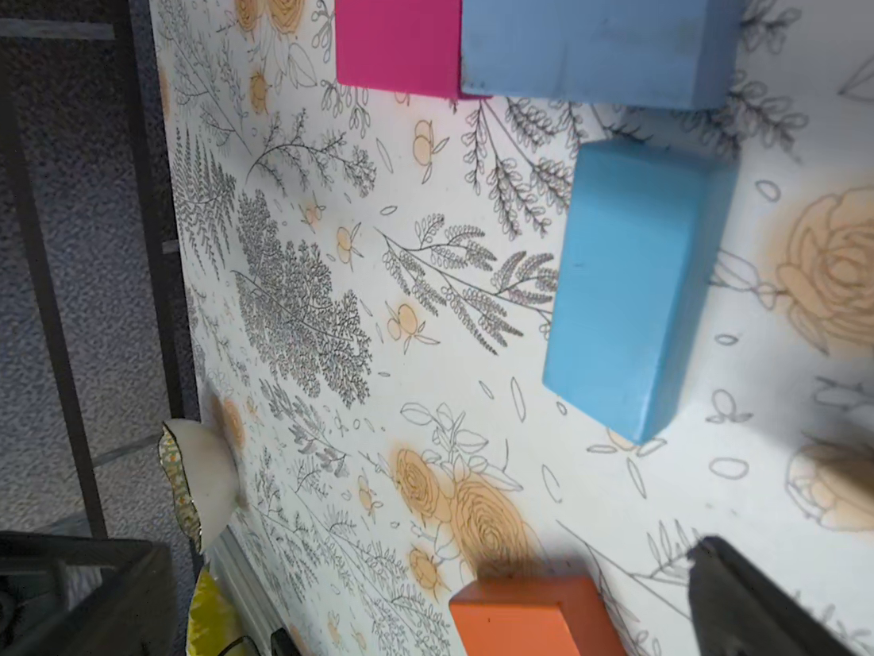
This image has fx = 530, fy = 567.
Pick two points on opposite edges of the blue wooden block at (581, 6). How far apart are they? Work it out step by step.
Real span ≈ 6.2 cm
Edge pixels: (464, 0), (741, 15)
Span in the image = sqrt((741 - 464)^2 + (15 - 0)^2) = 277 px
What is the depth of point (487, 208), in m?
0.16
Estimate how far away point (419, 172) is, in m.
0.18
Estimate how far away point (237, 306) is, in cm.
35.6
